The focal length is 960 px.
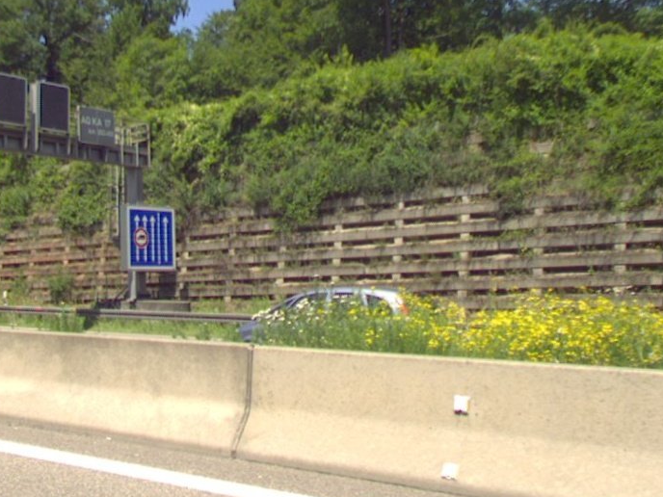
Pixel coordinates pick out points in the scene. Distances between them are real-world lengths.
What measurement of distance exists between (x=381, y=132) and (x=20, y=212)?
19.2 metres

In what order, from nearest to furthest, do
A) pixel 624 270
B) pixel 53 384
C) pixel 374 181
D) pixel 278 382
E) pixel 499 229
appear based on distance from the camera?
pixel 278 382, pixel 53 384, pixel 624 270, pixel 499 229, pixel 374 181

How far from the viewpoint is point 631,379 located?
5.78 metres

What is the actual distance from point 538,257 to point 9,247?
84.2 feet

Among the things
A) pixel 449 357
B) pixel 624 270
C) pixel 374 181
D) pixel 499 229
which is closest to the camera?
pixel 449 357

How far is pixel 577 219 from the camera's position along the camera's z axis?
29.9 metres

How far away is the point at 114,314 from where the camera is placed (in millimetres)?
34086

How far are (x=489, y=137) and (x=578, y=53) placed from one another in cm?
363

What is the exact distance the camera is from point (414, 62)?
34.1m

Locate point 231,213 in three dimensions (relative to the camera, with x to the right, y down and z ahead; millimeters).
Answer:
(-3908, -1341, 37119)

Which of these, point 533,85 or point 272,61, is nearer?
point 533,85

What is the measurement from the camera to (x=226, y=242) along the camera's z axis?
36.9m

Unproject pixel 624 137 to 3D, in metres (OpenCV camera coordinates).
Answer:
(8.35, -3.15, 29.47)

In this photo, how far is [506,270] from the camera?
30964 millimetres

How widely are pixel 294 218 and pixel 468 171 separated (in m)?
6.80

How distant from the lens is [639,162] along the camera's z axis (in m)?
29.3

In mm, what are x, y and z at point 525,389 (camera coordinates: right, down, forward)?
(1160, 841, 6127)

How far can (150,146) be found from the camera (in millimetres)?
40817

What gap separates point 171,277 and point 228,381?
3139cm

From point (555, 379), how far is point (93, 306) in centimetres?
3169

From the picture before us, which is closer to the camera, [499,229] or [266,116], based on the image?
[499,229]

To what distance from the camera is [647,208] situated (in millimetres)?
28880

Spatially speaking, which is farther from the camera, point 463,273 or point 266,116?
point 266,116
